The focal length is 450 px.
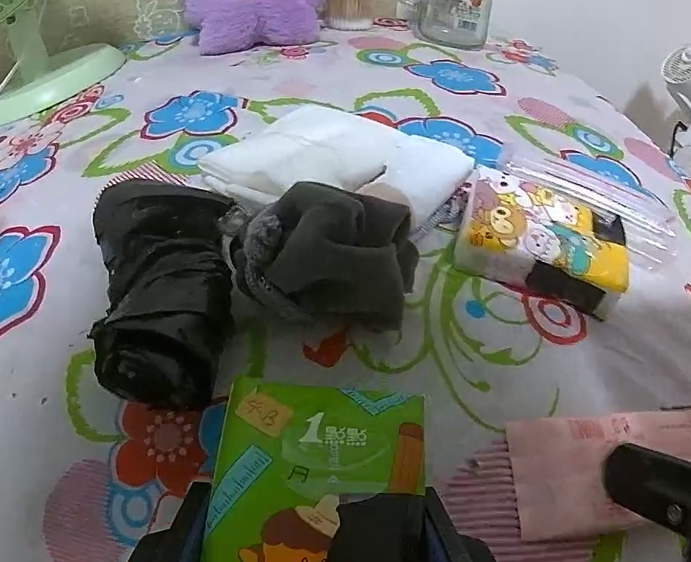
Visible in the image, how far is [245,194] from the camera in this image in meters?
0.19

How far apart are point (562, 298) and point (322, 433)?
12.3 cm

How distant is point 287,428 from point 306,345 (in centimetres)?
5.3

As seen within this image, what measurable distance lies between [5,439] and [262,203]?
0.14 meters

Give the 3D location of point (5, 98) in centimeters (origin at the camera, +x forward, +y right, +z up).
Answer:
(33.1, -32.4, 20.6)

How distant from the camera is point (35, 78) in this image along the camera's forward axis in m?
0.35

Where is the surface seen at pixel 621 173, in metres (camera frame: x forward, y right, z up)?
(0.270, 0.193, 0.085)

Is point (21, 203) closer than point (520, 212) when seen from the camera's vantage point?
No

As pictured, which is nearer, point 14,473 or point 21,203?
point 14,473

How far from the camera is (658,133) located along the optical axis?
2.276 ft

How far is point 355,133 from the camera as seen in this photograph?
0.21 meters

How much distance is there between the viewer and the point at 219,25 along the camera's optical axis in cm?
37.2

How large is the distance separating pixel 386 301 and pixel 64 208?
0.19 meters

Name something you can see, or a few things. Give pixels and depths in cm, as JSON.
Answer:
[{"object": "green tissue pack", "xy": [315, 524], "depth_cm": 8.7}]

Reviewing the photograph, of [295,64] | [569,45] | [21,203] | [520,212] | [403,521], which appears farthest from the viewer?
[569,45]

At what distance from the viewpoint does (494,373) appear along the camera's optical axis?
0.491ft

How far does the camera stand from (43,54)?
352 millimetres

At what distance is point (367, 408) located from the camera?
11.0 cm
